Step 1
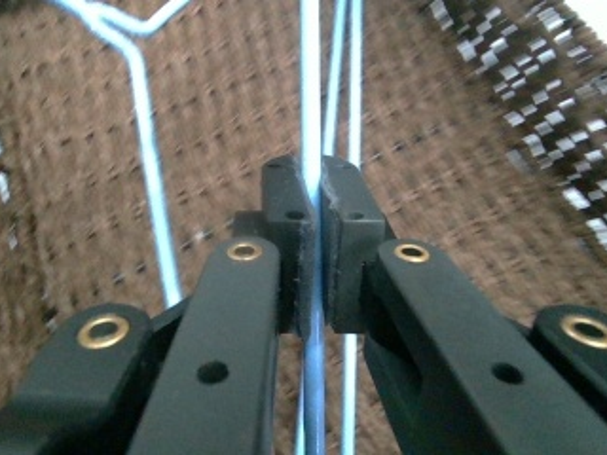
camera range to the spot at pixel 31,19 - 0.22 metres
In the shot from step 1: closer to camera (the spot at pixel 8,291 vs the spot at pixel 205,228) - the spot at pixel 8,291
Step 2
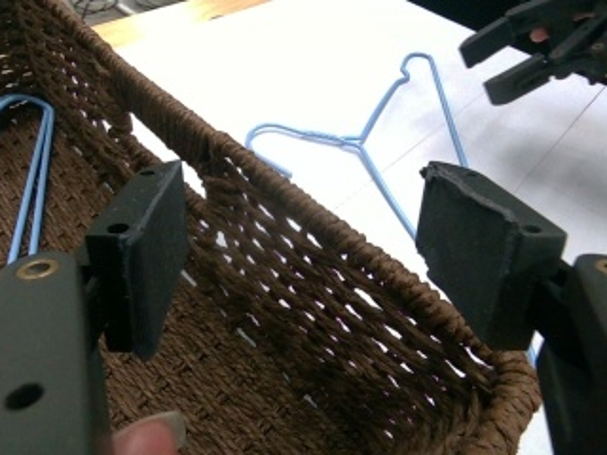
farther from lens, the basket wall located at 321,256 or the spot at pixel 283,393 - the spot at pixel 283,393
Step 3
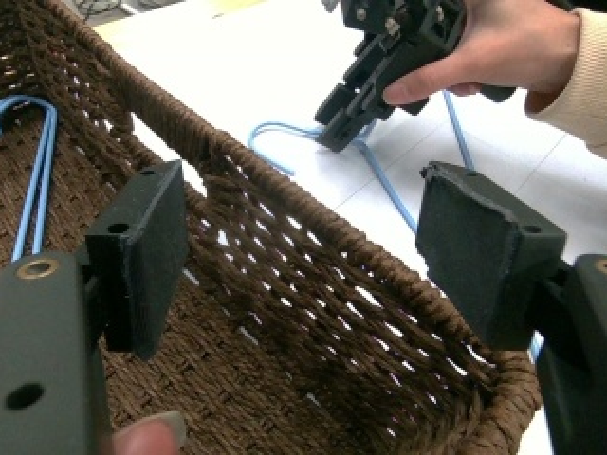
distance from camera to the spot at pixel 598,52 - 0.27 metres
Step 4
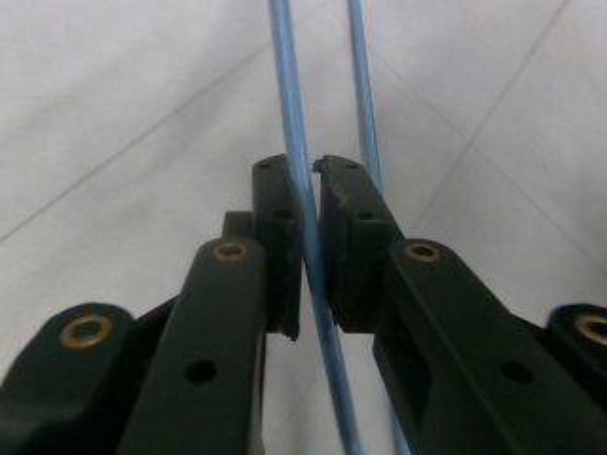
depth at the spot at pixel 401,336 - 0.08 metres
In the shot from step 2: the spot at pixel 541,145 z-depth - 0.42 metres
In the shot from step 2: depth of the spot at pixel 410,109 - 0.43 metres
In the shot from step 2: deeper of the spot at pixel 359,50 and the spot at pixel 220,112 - the spot at pixel 359,50
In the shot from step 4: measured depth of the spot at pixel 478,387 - 0.05 metres
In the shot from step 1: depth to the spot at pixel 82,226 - 0.18 metres
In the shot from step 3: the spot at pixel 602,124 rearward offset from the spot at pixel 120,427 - 0.09 metres
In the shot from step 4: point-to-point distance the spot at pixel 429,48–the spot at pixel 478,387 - 0.19 metres
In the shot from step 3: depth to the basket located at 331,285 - 0.17 metres
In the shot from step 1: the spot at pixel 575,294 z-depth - 0.20 metres
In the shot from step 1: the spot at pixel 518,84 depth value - 0.21 metres
